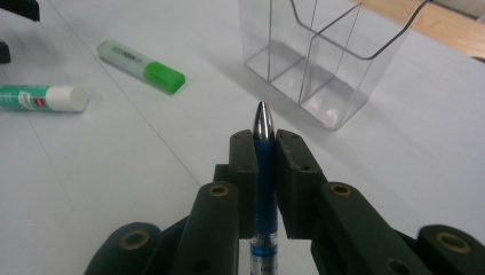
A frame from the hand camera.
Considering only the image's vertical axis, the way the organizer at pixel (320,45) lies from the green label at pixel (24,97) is up.
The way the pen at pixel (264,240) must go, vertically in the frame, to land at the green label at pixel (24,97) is up.
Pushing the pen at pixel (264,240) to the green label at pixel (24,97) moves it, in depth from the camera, farther
